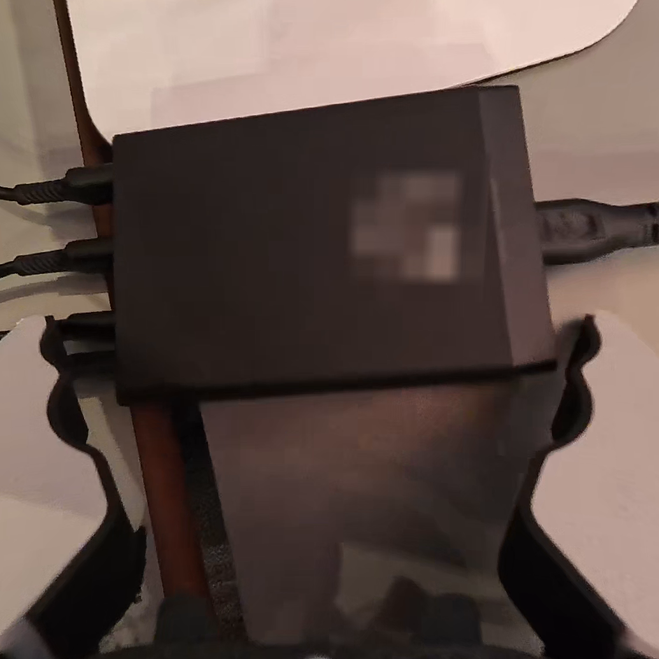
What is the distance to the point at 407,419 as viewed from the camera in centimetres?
13.8

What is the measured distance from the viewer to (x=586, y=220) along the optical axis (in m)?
0.123

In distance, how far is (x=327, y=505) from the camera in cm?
13.7

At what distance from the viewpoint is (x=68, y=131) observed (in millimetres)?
160

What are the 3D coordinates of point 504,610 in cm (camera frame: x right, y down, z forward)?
(4.4, 7.0, 12.9)

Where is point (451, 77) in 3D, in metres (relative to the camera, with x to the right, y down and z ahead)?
(0.034, -0.071, 0.146)

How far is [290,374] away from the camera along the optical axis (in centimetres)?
11.6

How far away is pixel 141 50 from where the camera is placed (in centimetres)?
15.7

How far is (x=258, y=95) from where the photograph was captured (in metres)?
0.152

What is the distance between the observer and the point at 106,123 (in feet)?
0.509

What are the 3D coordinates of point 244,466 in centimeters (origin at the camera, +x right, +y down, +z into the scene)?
(-2.3, 3.8, 14.0)

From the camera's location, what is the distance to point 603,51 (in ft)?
0.480
